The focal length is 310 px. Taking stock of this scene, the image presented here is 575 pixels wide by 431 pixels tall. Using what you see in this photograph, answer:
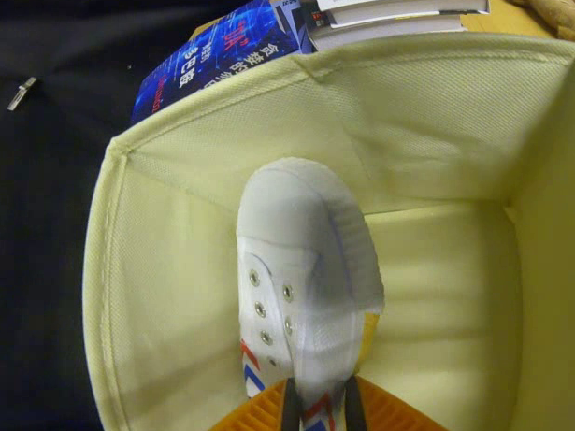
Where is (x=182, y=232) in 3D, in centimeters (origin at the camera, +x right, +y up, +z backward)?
(-5.5, -0.9, -15.5)

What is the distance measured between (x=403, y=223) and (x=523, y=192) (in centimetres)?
9.3

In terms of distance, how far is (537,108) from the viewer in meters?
0.085

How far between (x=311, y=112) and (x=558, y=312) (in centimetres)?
16.1

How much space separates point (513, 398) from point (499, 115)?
0.215m

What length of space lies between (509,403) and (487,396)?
2.1 centimetres

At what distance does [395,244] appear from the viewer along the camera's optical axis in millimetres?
214

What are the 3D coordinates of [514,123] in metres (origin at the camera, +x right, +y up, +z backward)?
(0.093, 0.050, -0.099)

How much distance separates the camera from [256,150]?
13.6 centimetres

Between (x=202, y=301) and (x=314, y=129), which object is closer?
(x=314, y=129)

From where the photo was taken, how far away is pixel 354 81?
94mm

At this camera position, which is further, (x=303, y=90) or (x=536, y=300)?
(x=536, y=300)

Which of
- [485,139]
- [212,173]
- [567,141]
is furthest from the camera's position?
[212,173]

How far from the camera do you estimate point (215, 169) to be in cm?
15.0

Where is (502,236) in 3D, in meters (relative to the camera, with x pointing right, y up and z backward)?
(0.150, -0.011, -0.178)

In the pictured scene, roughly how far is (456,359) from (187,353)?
0.585ft

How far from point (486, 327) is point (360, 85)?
0.192 metres

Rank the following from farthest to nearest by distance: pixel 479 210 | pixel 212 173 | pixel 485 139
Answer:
pixel 479 210 > pixel 212 173 > pixel 485 139

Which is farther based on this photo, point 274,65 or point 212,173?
point 212,173

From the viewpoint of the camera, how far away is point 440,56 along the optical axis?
2.97 inches

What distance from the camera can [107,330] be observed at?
0.103 meters

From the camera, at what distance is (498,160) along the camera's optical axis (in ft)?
0.429

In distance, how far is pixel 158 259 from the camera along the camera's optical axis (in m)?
0.137
